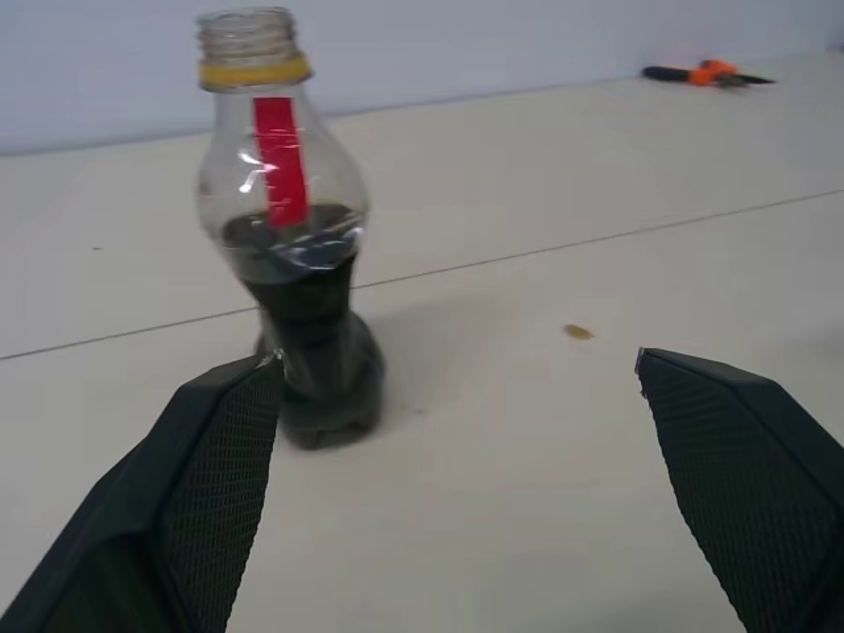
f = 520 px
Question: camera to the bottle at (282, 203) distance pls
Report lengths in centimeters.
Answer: about 15.1 cm

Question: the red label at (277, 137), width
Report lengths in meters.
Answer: about 0.011 m

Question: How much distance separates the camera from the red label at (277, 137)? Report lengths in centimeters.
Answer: about 14.8 cm

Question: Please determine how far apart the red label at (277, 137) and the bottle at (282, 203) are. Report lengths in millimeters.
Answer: about 19 mm

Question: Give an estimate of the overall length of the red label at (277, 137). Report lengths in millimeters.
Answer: about 36 mm

